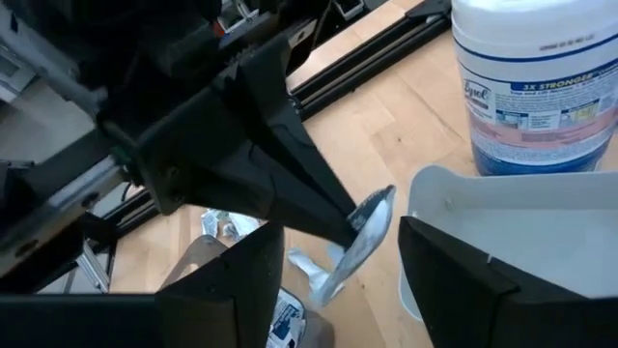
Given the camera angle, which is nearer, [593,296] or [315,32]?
[315,32]

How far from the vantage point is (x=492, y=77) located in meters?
0.21

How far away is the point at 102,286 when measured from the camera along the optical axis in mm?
536

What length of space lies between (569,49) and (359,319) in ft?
0.92

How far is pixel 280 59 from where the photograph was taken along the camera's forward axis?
124 mm

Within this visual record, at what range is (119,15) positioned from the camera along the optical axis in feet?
0.34

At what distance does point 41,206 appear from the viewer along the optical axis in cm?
9.7

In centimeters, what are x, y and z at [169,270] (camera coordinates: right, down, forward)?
(-22.2, 14.9, 49.5)

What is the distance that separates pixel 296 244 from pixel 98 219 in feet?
1.34

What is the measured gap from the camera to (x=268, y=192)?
11.4 centimetres

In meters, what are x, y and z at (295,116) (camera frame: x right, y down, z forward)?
(-0.006, -0.024, 0.127)

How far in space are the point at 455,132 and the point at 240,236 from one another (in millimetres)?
318

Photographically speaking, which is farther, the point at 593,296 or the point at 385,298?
the point at 385,298

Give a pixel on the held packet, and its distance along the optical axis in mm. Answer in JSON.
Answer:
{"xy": [362, 237], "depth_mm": 110}

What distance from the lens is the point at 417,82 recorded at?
18.28 inches

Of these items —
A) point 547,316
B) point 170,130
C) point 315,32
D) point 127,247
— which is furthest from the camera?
point 127,247

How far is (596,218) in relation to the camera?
272 millimetres

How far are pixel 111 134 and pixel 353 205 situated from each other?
8.9cm
